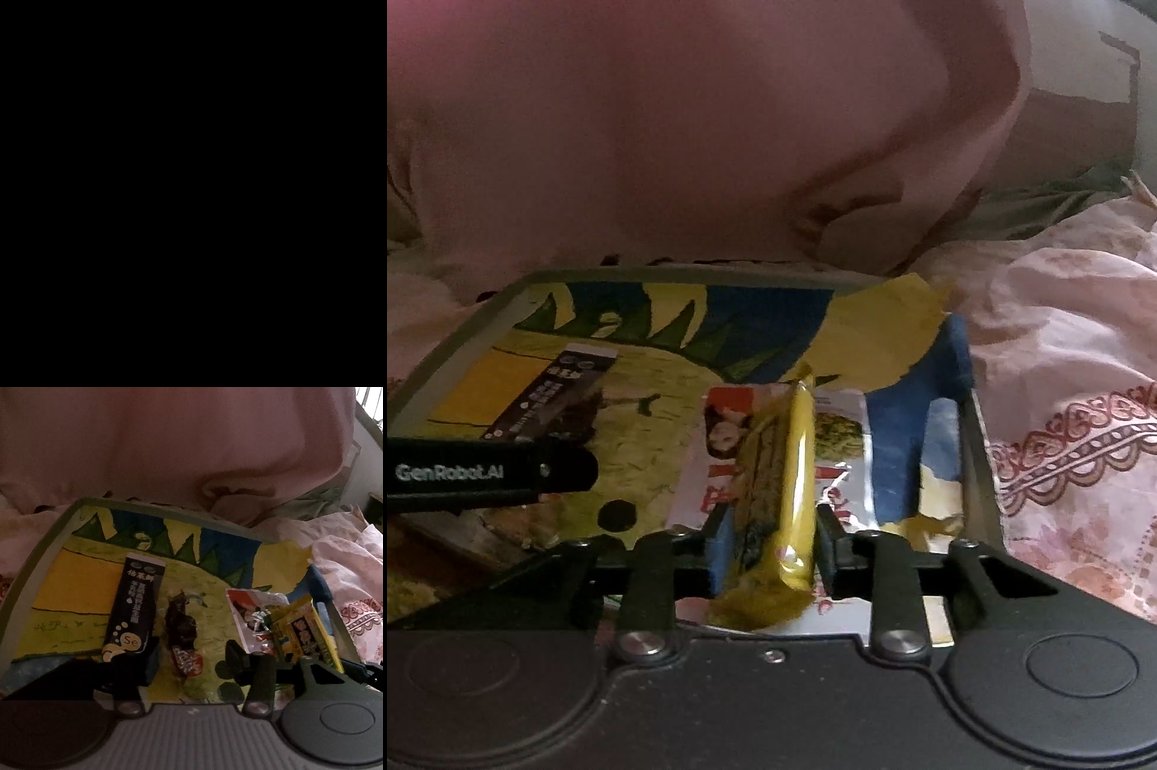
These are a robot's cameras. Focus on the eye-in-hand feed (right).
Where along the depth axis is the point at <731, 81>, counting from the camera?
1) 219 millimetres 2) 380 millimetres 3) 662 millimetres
2)
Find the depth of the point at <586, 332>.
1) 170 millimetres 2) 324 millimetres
2)
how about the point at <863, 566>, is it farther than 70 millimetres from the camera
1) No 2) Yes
2)
